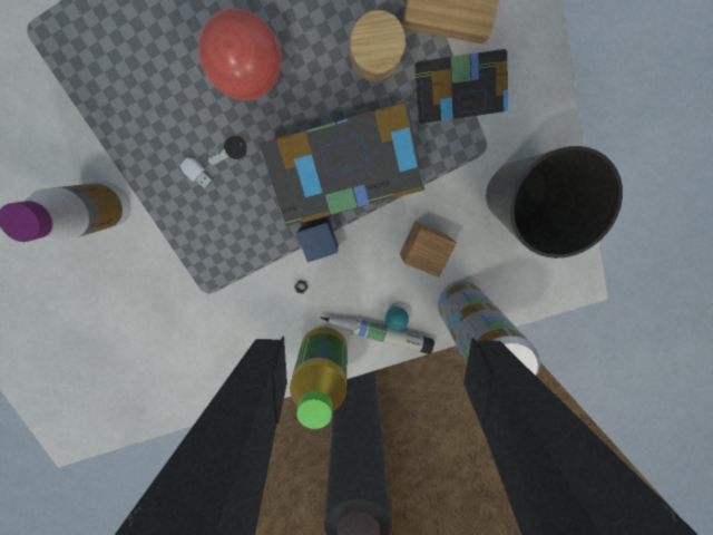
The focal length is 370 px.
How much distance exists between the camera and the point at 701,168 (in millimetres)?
1257

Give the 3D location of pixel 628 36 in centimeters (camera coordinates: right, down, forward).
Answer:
(84.4, -71.6, 113.8)

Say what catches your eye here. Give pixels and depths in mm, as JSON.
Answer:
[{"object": "block", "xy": [318, 240], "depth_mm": 358}, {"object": "nut", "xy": [303, 283], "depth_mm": 398}, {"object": "cup", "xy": [557, 200], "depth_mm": 355}, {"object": "can", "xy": [481, 323], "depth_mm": 309}, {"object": "cube", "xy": [427, 249], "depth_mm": 355}, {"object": "bottle", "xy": [320, 376], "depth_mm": 338}]

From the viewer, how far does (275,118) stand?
35.5cm

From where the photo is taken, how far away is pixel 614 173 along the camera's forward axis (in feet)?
0.923

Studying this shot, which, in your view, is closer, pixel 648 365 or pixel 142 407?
pixel 142 407

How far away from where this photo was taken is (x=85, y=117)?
353 millimetres

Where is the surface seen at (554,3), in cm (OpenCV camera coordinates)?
(17.7, -23.6, 32.9)

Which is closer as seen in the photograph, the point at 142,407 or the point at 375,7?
the point at 375,7

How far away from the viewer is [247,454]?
0.069 m

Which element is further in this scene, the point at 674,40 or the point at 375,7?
the point at 674,40

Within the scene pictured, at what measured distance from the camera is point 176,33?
0.333 meters

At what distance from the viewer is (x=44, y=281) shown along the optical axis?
0.402 m

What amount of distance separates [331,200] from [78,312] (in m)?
0.321

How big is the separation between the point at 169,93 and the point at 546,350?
1532mm

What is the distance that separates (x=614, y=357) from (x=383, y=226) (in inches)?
60.26

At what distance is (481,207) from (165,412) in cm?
44.5

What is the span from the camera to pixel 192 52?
33.8cm
